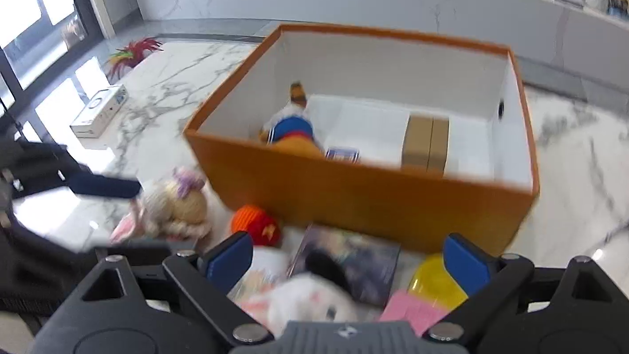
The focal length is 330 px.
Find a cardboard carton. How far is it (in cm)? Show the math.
Position in the image: (426, 142)
Edge pixels: (403, 141), (447, 146)
Size in pixels = √((447 − 403)² + (146 − 141)²) = 44 px
Actual size ≈ 4.3 cm
Distance = focal length × actual size ÷ size in pixels = 330 × 4.3 ÷ 44 = 32.2 cm
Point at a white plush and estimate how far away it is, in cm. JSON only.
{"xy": [306, 302], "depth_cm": 19.9}
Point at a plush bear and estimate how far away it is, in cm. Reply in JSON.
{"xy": [290, 131], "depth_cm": 34.0}
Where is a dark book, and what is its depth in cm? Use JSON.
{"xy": [355, 258], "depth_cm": 27.5}
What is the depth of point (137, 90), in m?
0.54
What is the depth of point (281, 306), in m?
0.20
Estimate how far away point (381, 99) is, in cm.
43.8
